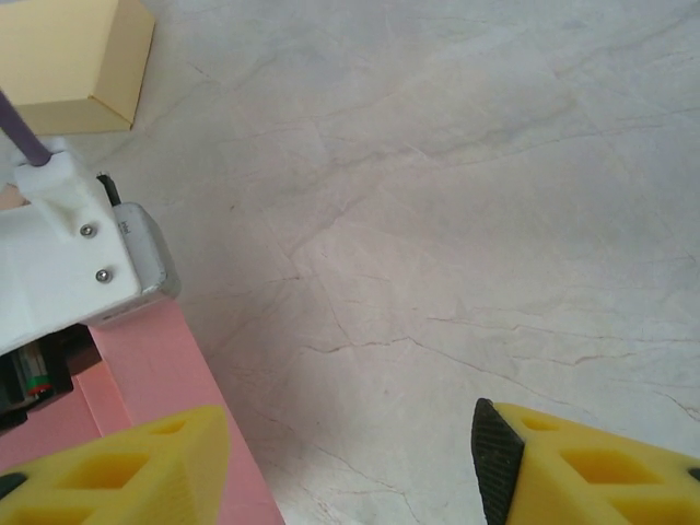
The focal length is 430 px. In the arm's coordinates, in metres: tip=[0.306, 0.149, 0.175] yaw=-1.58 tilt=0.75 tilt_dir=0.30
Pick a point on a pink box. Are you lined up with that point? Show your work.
Pink box: pixel (153, 373)
Going straight down, the gripper lands at: (431, 393)
Offset right in the picture ≈ -0.109 m
Offset up in the picture ≈ 0.012 m
Picture right, in the arm's axes = (cos(yaw), sin(yaw)) = (cos(-1.58), sin(-1.58)) = (-0.009, -1.000)
Picture up, in the arm's axes = (-sin(yaw), cos(yaw)) = (1.000, -0.009)
Move = offset right × picture right + offset up × picture up = -0.109 × (-0.009, -1.000) + 0.012 × (1.000, -0.009) = (0.013, 0.109) m
Target = tip + move = (0.306, 0.149) + (0.013, 0.109) = (0.319, 0.258) m
Distance to move = √(0.013² + 0.109²) = 0.110 m
Lined up (within 0.02 m)? 0.110 ≥ 0.02, so no
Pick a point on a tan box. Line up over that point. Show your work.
Tan box: pixel (71, 55)
Going straight down, the gripper lands at: (431, 393)
Offset right in the picture ≈ -0.261 m
Offset up in the picture ≈ 0.259 m
Picture right, in the arm's axes = (cos(yaw), sin(yaw)) = (cos(-1.58), sin(-1.58)) = (-0.009, -1.000)
Picture up, in the arm's axes = (-sin(yaw), cos(yaw)) = (1.000, -0.009)
Move = offset right × picture right + offset up × picture up = -0.261 × (-0.009, -1.000) + 0.259 × (1.000, -0.009) = (0.261, 0.259) m
Target = tip + move = (0.306, 0.149) + (0.261, 0.259) = (0.567, 0.408) m
Distance to move = √(0.261² + 0.259²) = 0.368 m
Lined up before moving (within 0.02 m)? 0.368 ≥ 0.02, so no
